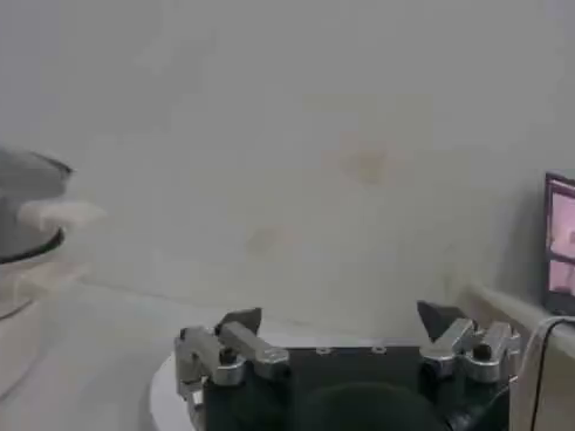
Distance, the spot at pixel (406, 59) to the spot at pixel (494, 196) in mm? Roughly is fine. 307 millimetres
dist the spot at pixel (339, 105) to the spot at pixel (29, 176) in mm? Roughly is fine. 469 millimetres
Give me the range from the camera to the spot at pixel (485, 250). Use mm. Roughly is fine. 717 millimetres
Please tell me the depth of the spot at pixel (29, 176) as seen from the camera. Use mm. Roughly is fine. 346 millimetres
Work out how far the spot at pixel (485, 250) is from the spot at pixel (429, 271). Use mm. Roughly is fine. 122 millimetres
depth from camera for the spot at pixel (406, 59)
Use mm. Roughly is fine. 655 millimetres
What depth would a depth sensor at the camera report for the spot at pixel (156, 248) in mm? Roughly is fine. 687 millimetres
At what distance from the camera does the spot at pixel (339, 105) appear in mm? Roughly is fine. 661 millimetres
